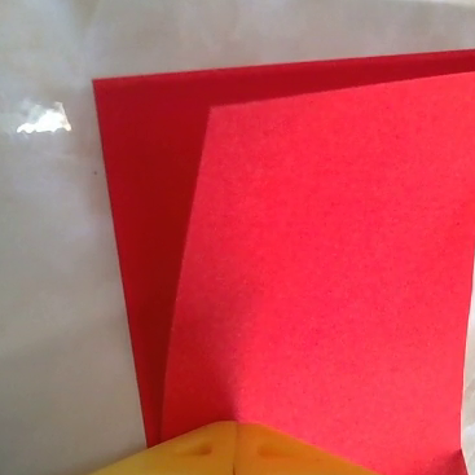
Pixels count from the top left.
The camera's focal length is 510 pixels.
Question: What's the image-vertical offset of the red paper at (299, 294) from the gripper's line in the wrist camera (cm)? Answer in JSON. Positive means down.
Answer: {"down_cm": -2.7}

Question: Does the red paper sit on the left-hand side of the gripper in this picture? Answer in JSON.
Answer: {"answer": false}

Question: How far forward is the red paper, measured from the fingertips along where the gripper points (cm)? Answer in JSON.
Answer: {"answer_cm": 1.0}

